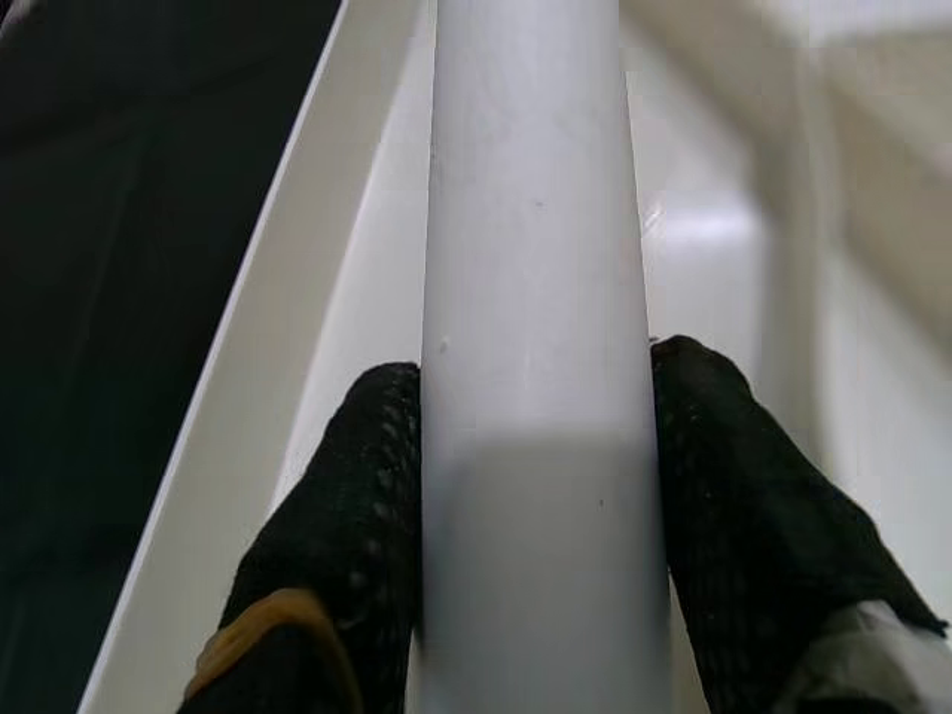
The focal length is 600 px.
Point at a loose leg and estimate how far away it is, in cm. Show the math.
Location: (536, 342)
Edges: (421, 357), (649, 356)
Apparent size = sqrt((649 - 421)^2 + (357 - 356)^2) = 228 px
Physical size ≈ 3.2 cm
Depth = focal length * physical size / apparent size = 600 * 3.2 / 228 = 8.4 cm
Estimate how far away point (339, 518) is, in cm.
6.1
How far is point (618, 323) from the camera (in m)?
0.080
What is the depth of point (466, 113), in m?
0.093
